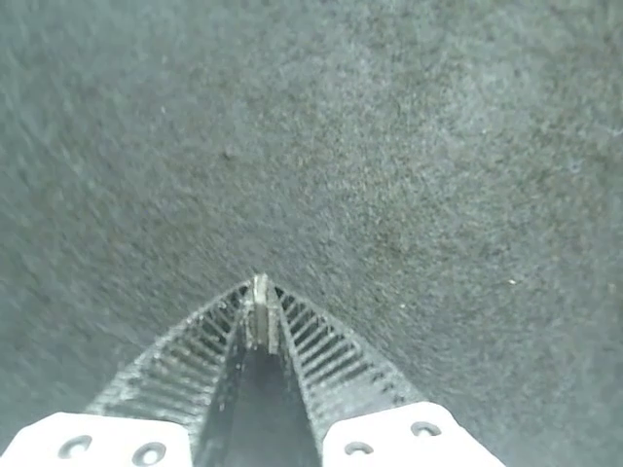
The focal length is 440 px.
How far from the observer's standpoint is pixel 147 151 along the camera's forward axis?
5.06 inches

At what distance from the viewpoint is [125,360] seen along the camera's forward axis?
12.9 centimetres

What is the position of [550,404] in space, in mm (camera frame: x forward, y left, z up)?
(128, -69, -49)

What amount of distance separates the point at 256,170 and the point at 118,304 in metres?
0.06

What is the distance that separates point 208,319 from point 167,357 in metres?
0.01

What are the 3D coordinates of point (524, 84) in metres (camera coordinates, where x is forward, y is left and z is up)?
(0.128, -0.061, 0.043)

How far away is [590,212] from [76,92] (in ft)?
0.50

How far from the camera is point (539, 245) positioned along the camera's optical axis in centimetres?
12.8

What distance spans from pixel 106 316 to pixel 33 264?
0.03 meters

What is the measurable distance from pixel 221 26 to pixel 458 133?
0.08 metres

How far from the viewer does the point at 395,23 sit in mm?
128

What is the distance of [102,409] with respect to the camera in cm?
8.0

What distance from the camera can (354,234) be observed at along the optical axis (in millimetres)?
128

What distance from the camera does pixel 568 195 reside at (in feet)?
0.42

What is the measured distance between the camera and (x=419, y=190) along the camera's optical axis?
12.8 centimetres

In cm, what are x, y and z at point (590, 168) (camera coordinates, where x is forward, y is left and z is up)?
(12.8, -8.1, 1.9)

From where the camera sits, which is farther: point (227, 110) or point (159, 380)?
point (227, 110)

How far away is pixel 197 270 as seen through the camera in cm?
12.9

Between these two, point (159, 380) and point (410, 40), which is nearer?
point (159, 380)

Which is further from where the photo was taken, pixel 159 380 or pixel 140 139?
pixel 140 139
